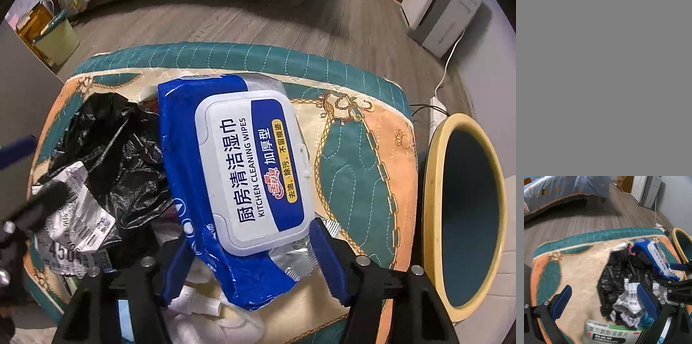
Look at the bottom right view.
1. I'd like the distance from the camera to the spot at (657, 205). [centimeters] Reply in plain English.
The estimated depth of the spot at (657, 205) from the camera is 83 cm.
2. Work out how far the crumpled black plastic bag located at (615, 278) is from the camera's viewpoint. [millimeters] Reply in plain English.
From the lens, the crumpled black plastic bag located at (615, 278) is about 125 mm away.
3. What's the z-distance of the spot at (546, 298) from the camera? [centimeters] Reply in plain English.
Looking through the camera, the spot at (546, 298) is about 15 cm away.
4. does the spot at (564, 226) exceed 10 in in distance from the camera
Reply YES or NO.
YES
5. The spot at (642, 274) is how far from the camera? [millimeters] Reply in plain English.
The spot at (642, 274) lies at roughly 149 mm from the camera.
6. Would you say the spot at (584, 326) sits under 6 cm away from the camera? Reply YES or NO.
NO
